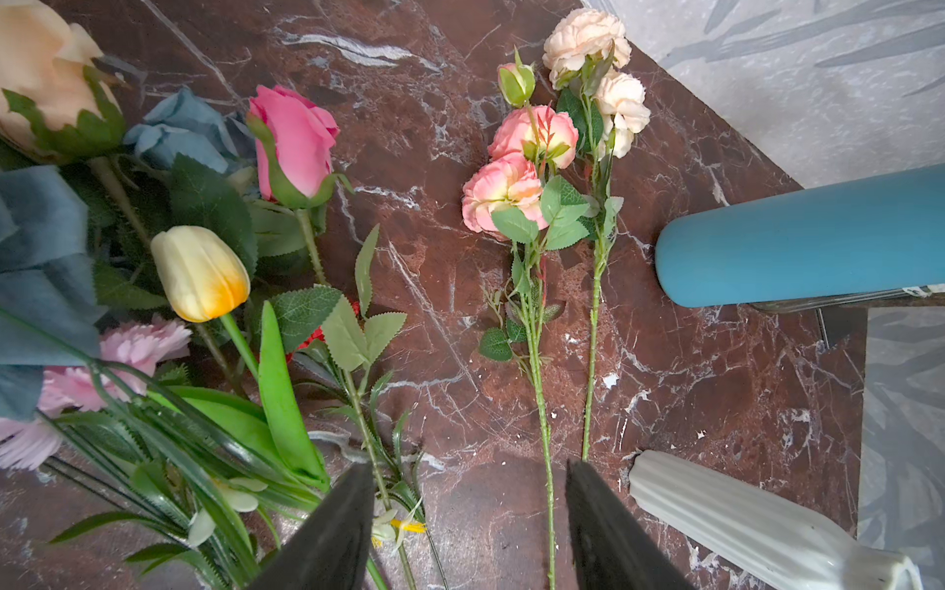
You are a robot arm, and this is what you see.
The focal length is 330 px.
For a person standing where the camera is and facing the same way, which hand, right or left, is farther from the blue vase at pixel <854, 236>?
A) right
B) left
B
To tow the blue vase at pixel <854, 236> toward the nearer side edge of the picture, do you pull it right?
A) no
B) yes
B
